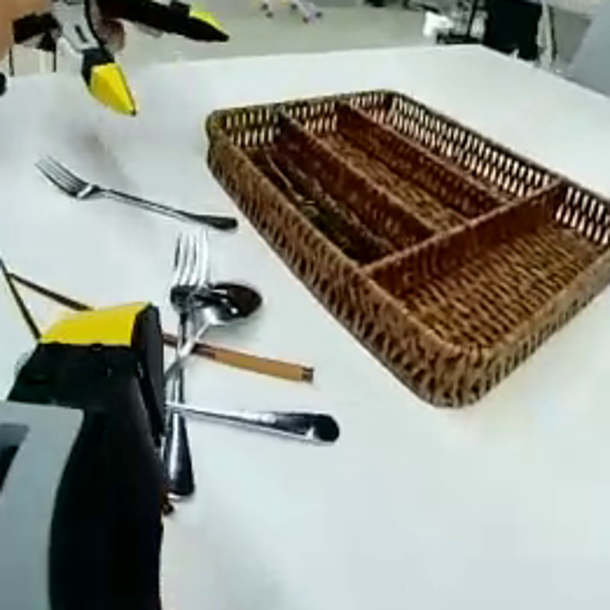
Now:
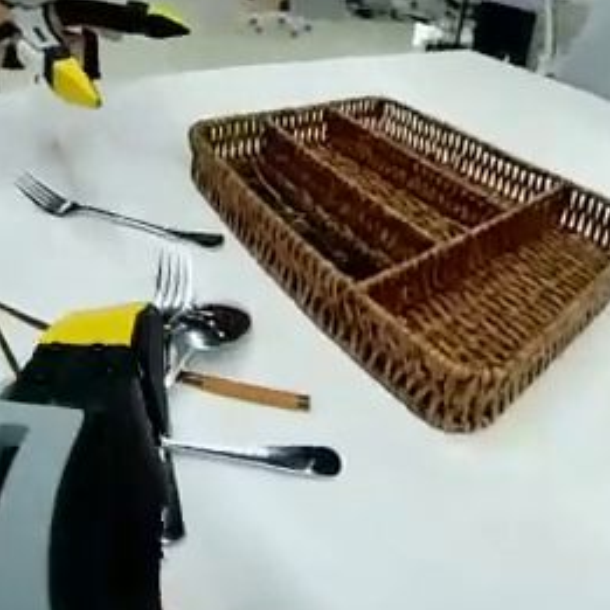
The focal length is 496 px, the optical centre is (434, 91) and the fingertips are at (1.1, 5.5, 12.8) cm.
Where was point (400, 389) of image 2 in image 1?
[396, 365]
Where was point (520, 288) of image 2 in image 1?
[512, 278]
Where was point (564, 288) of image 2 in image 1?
[554, 279]
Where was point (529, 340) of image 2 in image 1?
[517, 325]
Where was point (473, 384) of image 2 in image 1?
[461, 362]
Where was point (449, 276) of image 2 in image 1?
[447, 264]
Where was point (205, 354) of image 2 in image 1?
[218, 328]
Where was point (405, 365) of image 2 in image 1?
[402, 343]
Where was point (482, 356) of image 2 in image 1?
[473, 338]
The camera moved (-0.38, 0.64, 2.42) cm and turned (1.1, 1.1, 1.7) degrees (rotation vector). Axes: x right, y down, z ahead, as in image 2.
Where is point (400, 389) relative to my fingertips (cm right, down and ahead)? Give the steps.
In image 1: (396, 365)
Lens distortion: too large to triangulate
Depth: about 23.5 cm
Right of the camera: about -1.9 cm
Down from the camera: about 16.3 cm
From the fingertips = (right, down, depth) - fingertips = (-1.9, 16.3, 23.5) - (1.1, 5.5, 12.8) = (-3.0, 10.8, 10.7) cm
Is that point where the fingertips would close? no
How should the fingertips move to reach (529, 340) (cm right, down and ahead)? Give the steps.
In image 1: (517, 325)
Lens distortion: too large to triangulate
Depth: about 29.1 cm
Right of the camera: about 6.2 cm
Down from the camera: about 16.3 cm
From the fingertips = (right, down, depth) - fingertips = (6.2, 16.3, 29.1) - (1.1, 5.5, 12.8) = (5.1, 10.8, 16.3) cm
Is that point where the fingertips would close? no
